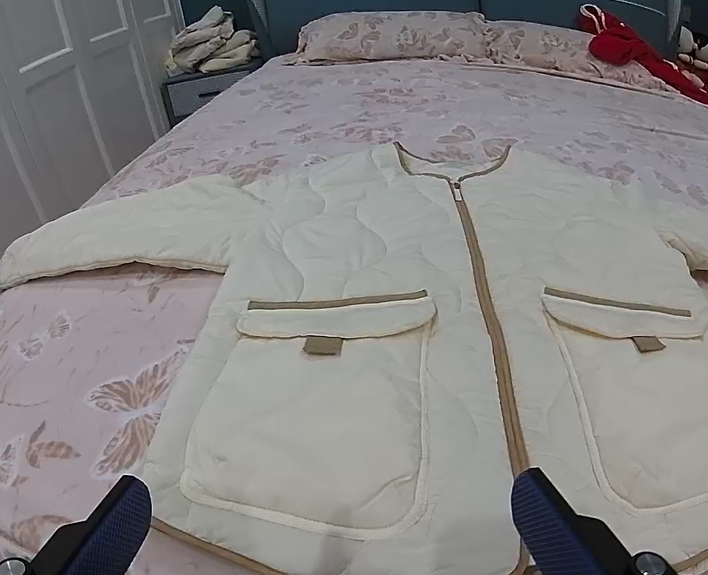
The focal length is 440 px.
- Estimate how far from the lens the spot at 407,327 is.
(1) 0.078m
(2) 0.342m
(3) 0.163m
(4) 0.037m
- (2)
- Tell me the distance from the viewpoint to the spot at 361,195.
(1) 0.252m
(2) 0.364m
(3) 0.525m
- (3)
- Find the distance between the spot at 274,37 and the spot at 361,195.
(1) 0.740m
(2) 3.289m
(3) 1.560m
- (3)
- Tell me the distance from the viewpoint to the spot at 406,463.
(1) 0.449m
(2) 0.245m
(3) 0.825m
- (2)
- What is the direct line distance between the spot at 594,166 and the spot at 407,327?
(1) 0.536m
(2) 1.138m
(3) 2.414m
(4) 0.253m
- (1)
